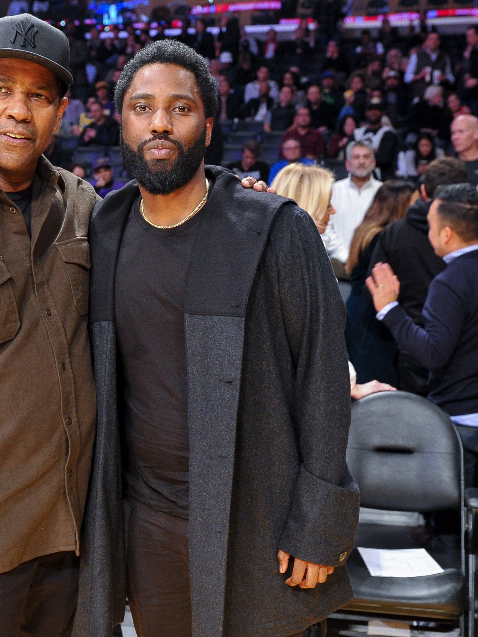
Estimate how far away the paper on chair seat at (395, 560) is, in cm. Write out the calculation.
Edge pixels: (364, 563), (439, 564)
Physical span ≈ 25.9 cm
Span in pixels = sqrt((439 - 364)^2 + (564 - 563)^2) = 75 px
Focal length ≈ 860 px
Distance = focal length * physical span / span in pixels = 860 * 25.9 / 75 = 297.0 cm
